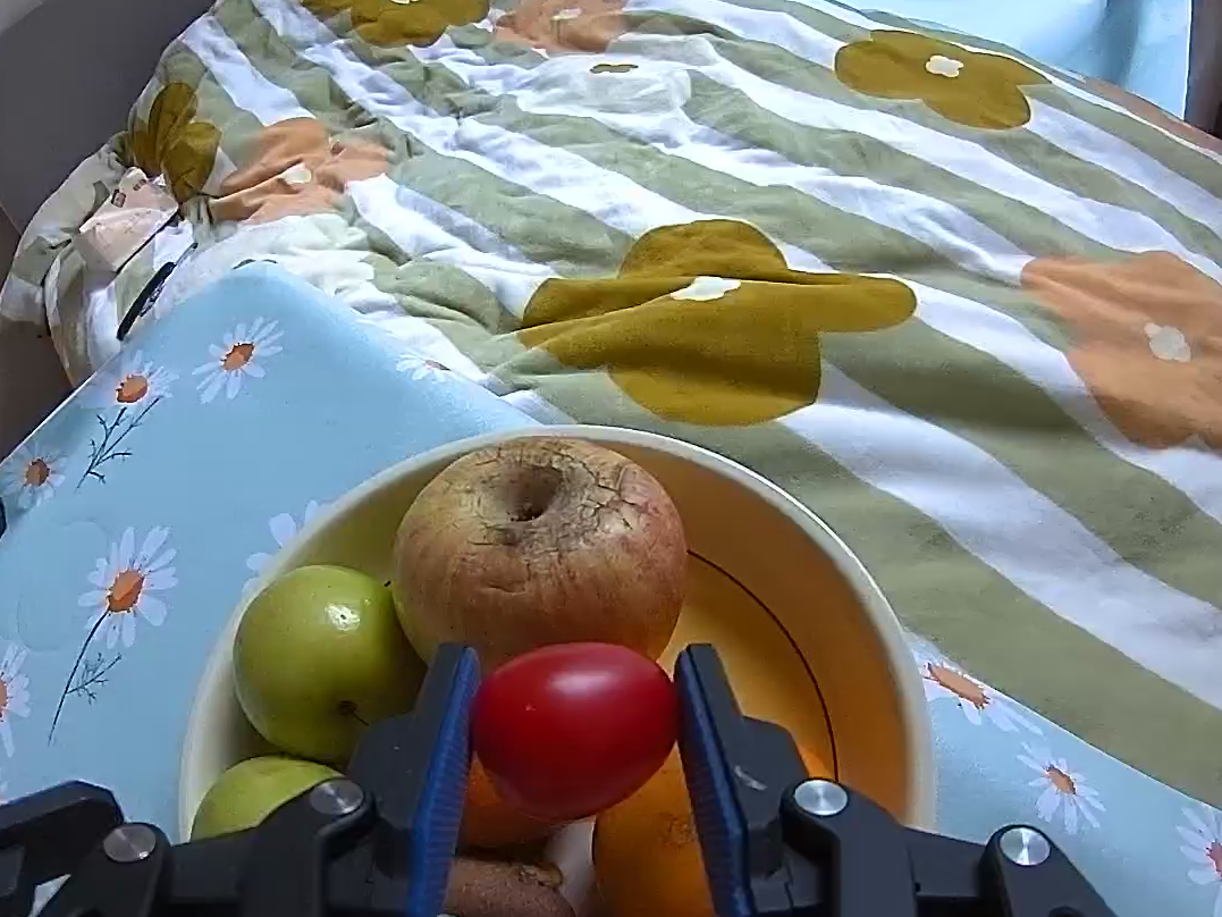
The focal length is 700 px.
Can you estimate how wide the small red oval tomato at <575, 730> actually is? A rough figure will do. Tell me briefly.

3 centimetres wide.

Pick the nearer of the cream ceramic fruit bowl at <887, 682> and the small red oval tomato at <575, 730>. Tell me briefly.

Should be the small red oval tomato.

